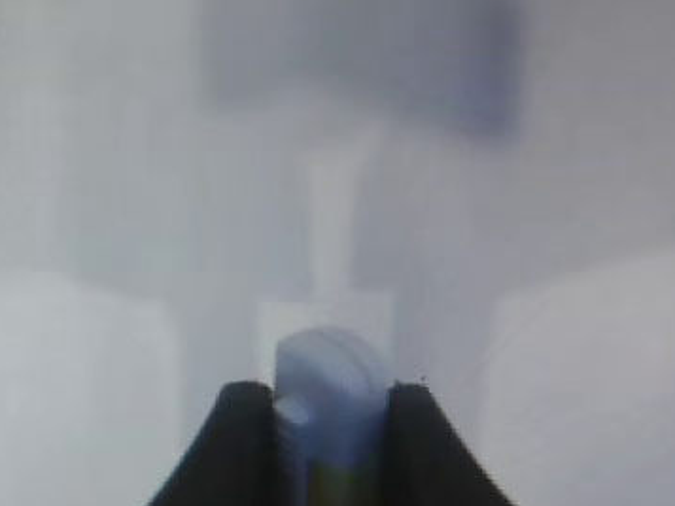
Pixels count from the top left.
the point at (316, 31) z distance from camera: 13.9 centimetres
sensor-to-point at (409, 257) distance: 15.2 centimetres
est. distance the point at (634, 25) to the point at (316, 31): 4.8 centimetres
